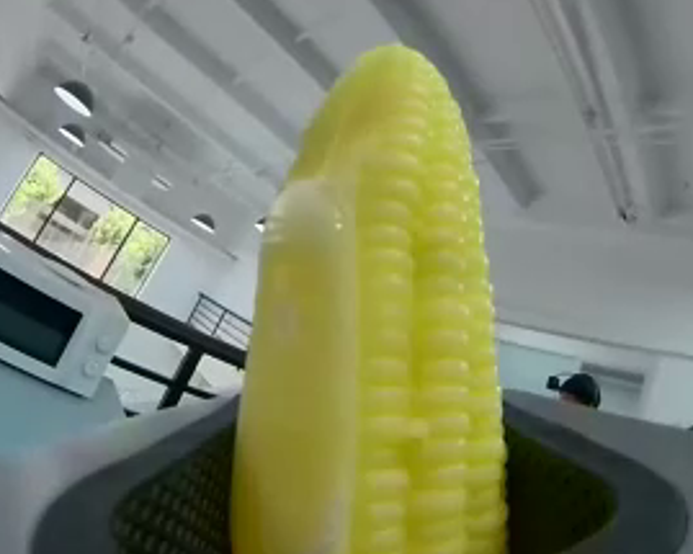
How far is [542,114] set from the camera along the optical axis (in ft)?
9.722

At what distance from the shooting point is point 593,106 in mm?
2408

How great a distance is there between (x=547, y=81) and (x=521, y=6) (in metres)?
0.702

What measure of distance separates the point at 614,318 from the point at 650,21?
2.760 m

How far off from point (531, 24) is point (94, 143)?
730.4cm

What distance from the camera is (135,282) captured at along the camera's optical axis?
7.495 metres

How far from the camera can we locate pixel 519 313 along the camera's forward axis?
4.096 metres

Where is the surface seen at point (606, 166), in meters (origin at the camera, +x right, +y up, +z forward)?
(2.156, 0.854, 2.758)

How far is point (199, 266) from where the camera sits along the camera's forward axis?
25.113 feet

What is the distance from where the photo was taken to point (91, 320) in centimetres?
93.2

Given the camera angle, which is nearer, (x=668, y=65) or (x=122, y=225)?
(x=668, y=65)

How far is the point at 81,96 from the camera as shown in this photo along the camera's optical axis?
11.607 feet

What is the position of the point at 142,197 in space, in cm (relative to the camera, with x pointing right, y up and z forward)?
(-398.6, 145.9, 704.0)

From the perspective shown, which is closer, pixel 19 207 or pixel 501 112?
pixel 501 112

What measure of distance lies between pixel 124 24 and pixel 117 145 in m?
2.703

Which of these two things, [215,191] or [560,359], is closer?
[560,359]

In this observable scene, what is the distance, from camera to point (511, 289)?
4247 millimetres
